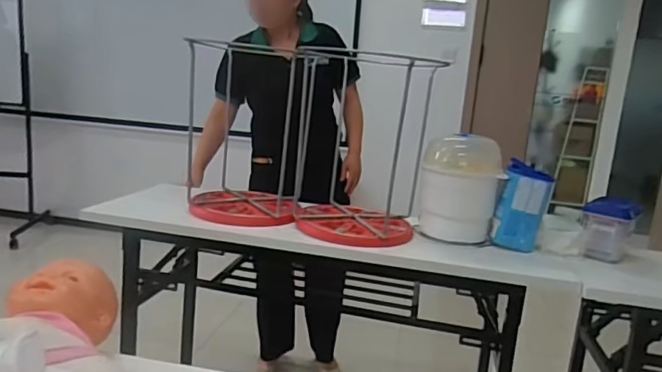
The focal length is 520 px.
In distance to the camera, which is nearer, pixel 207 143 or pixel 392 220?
pixel 392 220

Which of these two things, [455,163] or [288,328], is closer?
[455,163]

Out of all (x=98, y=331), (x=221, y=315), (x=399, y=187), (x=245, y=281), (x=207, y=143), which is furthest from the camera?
(x=221, y=315)

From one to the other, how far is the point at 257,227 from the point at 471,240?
58.3cm

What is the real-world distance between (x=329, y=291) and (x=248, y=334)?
793 millimetres

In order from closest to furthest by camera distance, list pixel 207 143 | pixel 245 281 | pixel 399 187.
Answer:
1. pixel 399 187
2. pixel 207 143
3. pixel 245 281

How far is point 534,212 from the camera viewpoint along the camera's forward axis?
1.343 m

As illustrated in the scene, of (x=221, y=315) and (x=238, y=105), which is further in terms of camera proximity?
(x=221, y=315)

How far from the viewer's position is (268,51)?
1.874 m

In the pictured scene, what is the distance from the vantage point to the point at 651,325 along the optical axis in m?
1.214

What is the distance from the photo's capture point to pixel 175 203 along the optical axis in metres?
1.420

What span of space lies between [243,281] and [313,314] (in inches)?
12.67

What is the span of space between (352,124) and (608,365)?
1193 mm

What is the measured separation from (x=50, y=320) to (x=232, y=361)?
7.248 ft

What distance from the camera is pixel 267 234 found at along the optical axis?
1.382 meters

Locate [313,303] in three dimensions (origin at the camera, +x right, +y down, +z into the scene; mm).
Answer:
(-71, 484, 2153)

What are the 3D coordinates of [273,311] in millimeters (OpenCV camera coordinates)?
(-235, 517, 2158)

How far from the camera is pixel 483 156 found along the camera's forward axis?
137.1cm

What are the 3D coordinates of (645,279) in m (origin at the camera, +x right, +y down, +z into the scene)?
(0.928, 0.277, 1.510)

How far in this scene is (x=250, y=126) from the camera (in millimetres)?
1990

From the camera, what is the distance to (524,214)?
1.355 metres

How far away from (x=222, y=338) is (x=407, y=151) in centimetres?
165.9

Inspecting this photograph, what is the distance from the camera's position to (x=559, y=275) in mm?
1288
